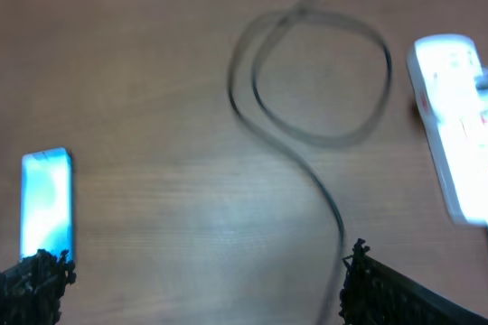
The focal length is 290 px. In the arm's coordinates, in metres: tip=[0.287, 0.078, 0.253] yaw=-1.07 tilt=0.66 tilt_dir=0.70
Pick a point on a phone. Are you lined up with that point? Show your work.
Phone: pixel (48, 170)
Where the gripper would land if lowered straight down: (241, 238)
Gap right in the picture ≈ -0.270 m
Gap up in the picture ≈ 0.088 m
Picture right, in the arm's axes = (cos(yaw), sin(yaw)) = (cos(-1.07), sin(-1.07)) = (0.480, -0.877)
Picture up, in the arm's axes = (-sin(yaw), cos(yaw)) = (0.877, 0.480)
Move = gap right * picture right + gap up * picture up = -0.270 * (0.480, -0.877) + 0.088 * (0.877, 0.480) = (-0.052, 0.279) m
Target = tip + move = (0.287, 0.078) + (-0.052, 0.279) = (0.235, 0.357) m
Distance to move = sqrt((-0.052)^2 + 0.279^2) = 0.284 m
Lined up (within 0.02 m)? 0.284 >= 0.02, so no
